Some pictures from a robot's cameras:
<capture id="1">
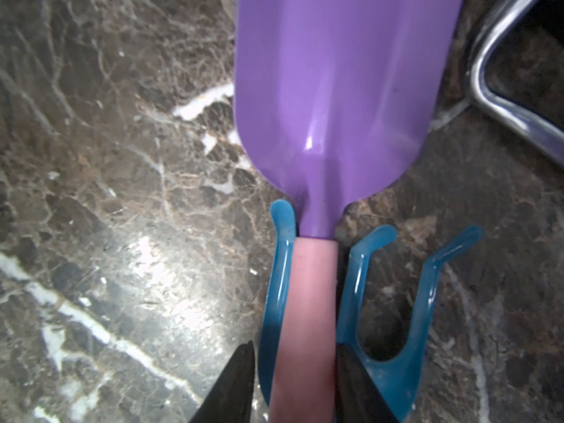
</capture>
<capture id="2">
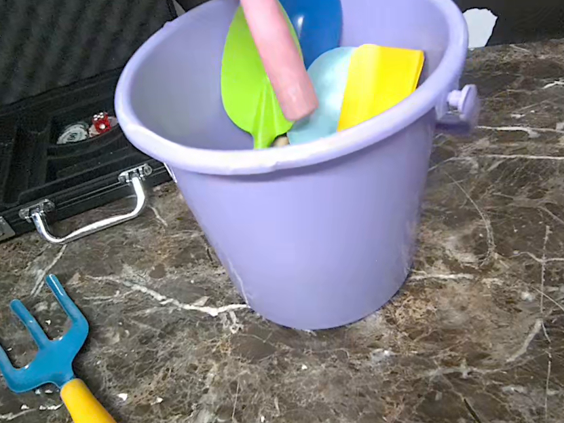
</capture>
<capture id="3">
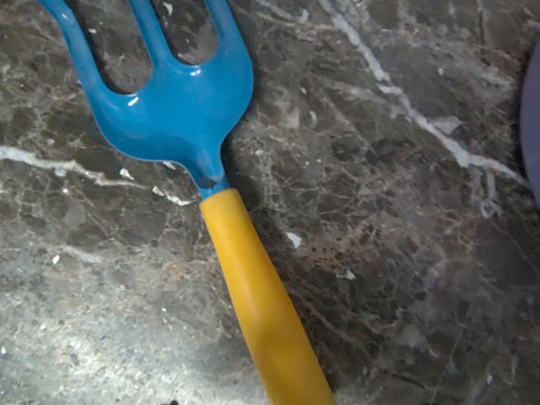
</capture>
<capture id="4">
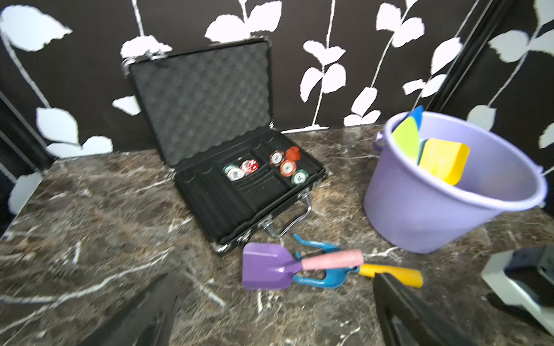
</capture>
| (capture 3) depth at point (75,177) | 15.7 cm |
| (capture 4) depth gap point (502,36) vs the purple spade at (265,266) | 22.1 cm |
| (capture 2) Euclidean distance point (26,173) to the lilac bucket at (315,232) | 43.7 cm |
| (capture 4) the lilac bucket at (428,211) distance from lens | 30.0 cm |
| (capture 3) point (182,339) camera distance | 15.0 cm |
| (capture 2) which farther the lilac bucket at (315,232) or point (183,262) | point (183,262) |
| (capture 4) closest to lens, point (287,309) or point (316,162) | point (287,309) |
